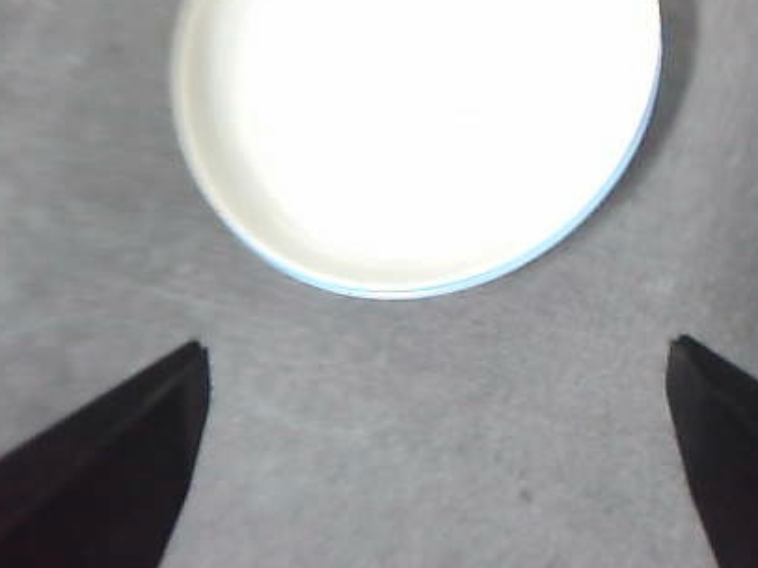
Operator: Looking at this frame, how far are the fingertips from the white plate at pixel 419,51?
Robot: 25.9cm
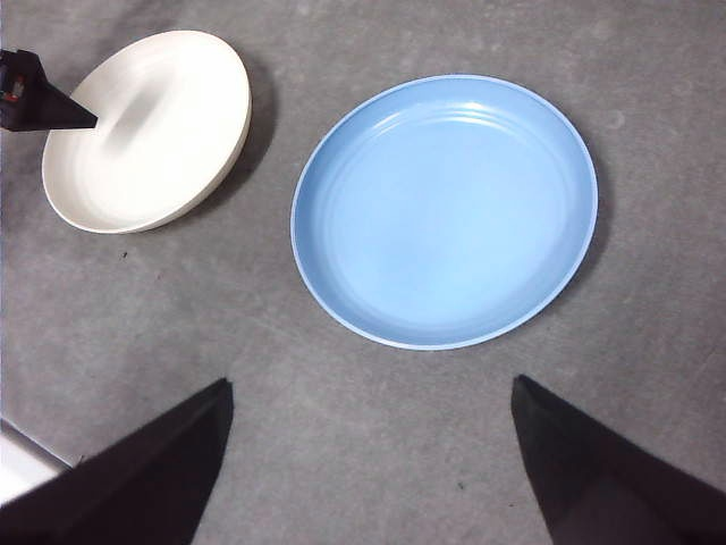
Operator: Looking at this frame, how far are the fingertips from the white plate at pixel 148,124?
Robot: 42.5cm
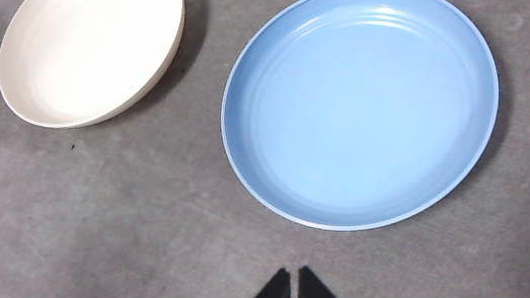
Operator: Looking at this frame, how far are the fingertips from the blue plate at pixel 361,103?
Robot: 25.0cm
